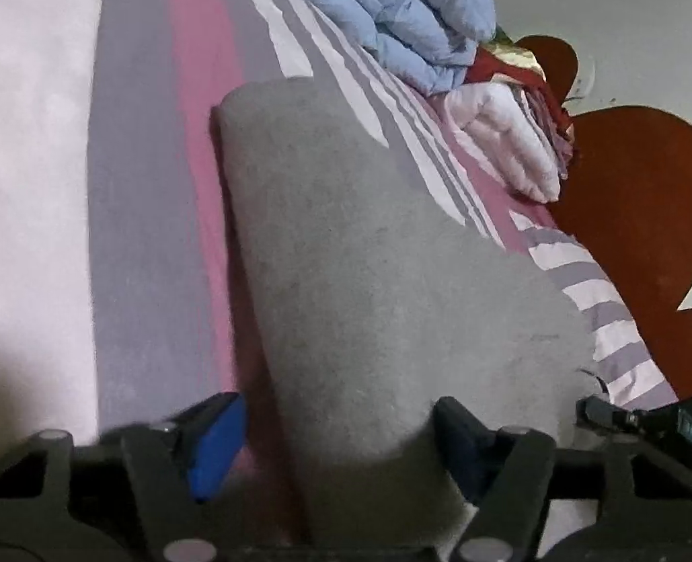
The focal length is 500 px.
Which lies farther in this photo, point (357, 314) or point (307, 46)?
point (307, 46)

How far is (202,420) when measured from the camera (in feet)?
0.367

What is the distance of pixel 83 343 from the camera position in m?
0.105

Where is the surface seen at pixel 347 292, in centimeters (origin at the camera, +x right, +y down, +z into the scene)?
(0.0, 0.4, 16.1)

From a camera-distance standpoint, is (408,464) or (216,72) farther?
(216,72)

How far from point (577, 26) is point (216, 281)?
5.710 feet

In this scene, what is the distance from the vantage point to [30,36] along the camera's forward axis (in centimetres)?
14.4

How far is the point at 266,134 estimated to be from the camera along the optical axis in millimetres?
189

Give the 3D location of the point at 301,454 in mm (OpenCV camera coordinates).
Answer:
(-13, 52, 143)

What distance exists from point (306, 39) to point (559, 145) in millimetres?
963

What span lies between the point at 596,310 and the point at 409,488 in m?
0.891

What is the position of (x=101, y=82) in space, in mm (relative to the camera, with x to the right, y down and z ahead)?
(-93, -77, 165)

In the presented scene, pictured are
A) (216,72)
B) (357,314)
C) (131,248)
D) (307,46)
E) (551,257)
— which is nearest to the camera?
(131,248)

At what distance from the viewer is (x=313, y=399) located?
0.480ft

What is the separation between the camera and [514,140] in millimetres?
1056

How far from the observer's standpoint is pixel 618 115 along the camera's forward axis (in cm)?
126.2

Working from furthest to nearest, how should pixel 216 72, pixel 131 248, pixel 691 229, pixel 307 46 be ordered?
pixel 691 229, pixel 307 46, pixel 216 72, pixel 131 248

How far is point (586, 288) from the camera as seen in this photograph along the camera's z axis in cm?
92.4

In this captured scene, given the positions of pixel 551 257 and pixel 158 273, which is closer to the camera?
pixel 158 273

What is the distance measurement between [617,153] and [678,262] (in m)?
0.358

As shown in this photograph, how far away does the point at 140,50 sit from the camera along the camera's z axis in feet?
0.660

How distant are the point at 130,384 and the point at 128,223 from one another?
0.053 metres

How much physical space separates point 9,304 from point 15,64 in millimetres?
96
